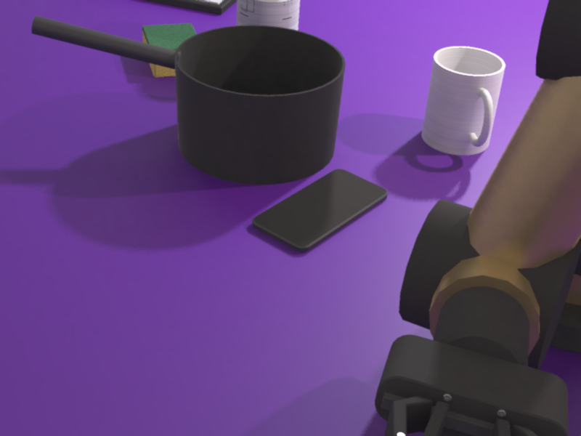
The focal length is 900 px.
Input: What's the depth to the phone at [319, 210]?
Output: 987 millimetres
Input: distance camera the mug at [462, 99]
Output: 1083 millimetres
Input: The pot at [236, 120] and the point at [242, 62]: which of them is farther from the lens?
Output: the point at [242, 62]
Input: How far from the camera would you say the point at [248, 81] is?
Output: 1174 millimetres
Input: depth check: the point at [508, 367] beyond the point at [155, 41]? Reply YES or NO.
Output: NO
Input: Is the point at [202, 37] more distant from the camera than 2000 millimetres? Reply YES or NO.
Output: NO
